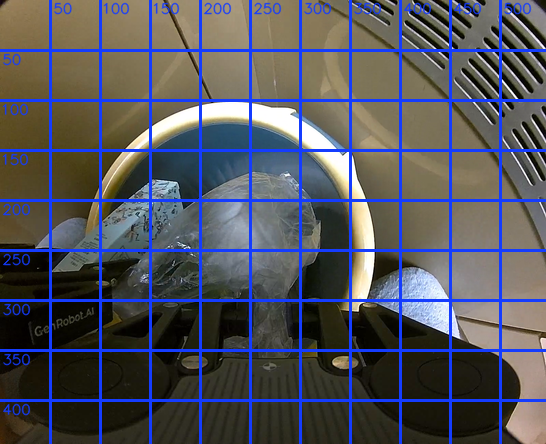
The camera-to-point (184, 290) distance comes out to 124 mm.
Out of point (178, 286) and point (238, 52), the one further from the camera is point (238, 52).
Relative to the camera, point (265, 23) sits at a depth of 147 mm.
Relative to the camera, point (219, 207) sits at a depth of 140 mm.
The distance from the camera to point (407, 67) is 90 mm.
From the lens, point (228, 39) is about 167 mm away.
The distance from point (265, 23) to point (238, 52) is 46 mm.
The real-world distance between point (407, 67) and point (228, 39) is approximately 149 mm.
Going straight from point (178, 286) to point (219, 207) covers 49 mm.
